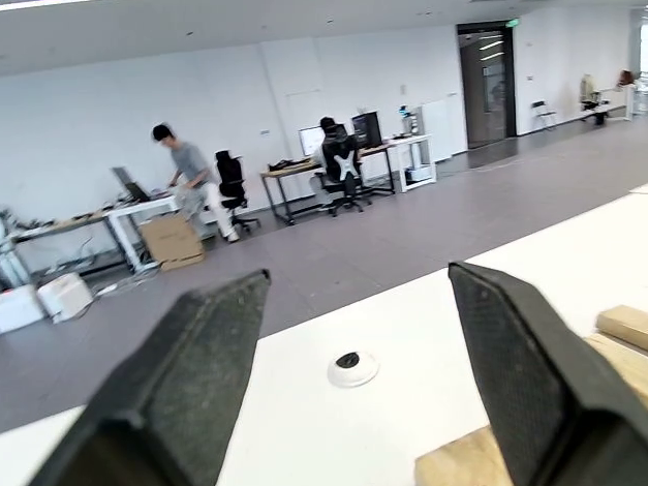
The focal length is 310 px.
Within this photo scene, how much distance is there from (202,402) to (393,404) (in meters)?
0.278

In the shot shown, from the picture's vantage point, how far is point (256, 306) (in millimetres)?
90

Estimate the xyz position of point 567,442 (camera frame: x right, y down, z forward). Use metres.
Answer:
(0.040, 0.033, 0.047)

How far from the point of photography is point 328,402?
1.024ft

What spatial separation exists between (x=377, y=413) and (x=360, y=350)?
0.093 m

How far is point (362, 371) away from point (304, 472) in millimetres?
117

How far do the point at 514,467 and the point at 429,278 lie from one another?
44.6 centimetres

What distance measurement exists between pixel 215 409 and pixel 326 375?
30.6 centimetres

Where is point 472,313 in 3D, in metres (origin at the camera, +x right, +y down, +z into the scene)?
(0.039, 0.019, 0.079)

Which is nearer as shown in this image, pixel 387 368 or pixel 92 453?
pixel 92 453

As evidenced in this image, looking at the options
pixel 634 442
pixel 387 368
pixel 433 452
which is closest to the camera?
pixel 634 442

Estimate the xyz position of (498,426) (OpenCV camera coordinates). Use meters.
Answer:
(0.040, 0.042, 0.068)

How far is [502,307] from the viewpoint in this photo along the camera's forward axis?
0.065 meters

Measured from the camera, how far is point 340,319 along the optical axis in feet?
1.447

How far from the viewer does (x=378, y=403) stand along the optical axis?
297 millimetres

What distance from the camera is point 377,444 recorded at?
0.257m

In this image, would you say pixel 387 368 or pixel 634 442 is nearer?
pixel 634 442

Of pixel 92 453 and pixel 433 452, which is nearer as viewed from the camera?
pixel 92 453

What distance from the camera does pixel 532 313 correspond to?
6.0 cm

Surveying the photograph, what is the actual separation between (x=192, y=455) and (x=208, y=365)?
16mm

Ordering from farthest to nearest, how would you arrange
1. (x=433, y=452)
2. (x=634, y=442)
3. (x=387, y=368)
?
(x=387, y=368)
(x=433, y=452)
(x=634, y=442)

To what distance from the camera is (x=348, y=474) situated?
238 mm

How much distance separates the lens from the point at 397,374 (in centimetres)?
32.7
